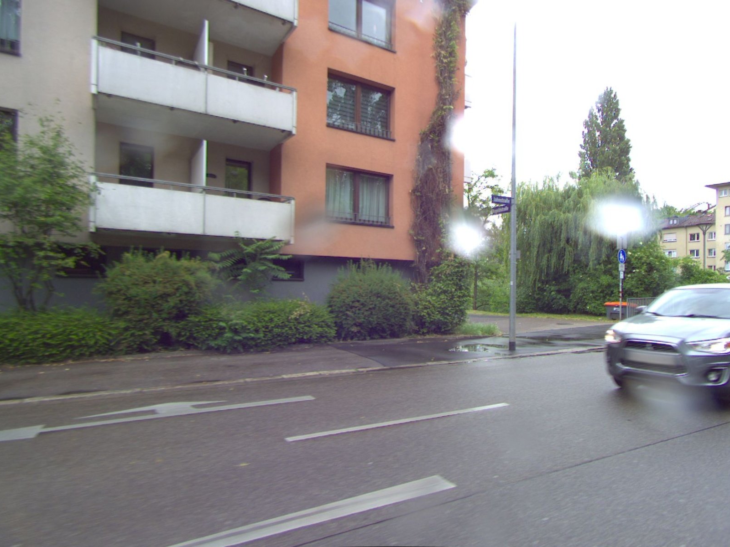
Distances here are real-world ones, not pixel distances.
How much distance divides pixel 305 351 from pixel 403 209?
6262 mm

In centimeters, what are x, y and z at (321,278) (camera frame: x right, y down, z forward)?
(-130, 14, 1375)

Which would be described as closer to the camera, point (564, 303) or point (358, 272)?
point (358, 272)

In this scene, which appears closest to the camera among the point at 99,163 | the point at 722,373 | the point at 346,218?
the point at 722,373

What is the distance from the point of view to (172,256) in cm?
1006

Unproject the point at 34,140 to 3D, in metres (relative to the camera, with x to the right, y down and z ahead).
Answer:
(-6.97, -2.71, 10.06)

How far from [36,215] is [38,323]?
195cm

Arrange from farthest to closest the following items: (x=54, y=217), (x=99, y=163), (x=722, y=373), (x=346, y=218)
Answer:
(x=346, y=218)
(x=99, y=163)
(x=54, y=217)
(x=722, y=373)

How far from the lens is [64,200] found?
907 centimetres

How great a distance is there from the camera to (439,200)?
15.3 meters

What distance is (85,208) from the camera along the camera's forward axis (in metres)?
9.83

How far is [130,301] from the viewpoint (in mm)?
9392

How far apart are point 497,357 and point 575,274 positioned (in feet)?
52.1

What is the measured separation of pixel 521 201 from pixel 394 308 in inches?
652

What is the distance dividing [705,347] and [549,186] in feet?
69.7

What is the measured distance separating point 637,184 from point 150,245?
992 inches

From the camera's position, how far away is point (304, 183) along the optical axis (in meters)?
13.1

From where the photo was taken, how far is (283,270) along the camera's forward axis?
44.5ft

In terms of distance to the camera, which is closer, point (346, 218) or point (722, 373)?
point (722, 373)

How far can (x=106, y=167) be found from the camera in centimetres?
1161

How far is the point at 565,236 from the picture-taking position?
25511mm

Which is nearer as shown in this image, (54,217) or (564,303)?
(54,217)

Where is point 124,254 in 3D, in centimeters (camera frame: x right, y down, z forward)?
(-483, -38, 943)
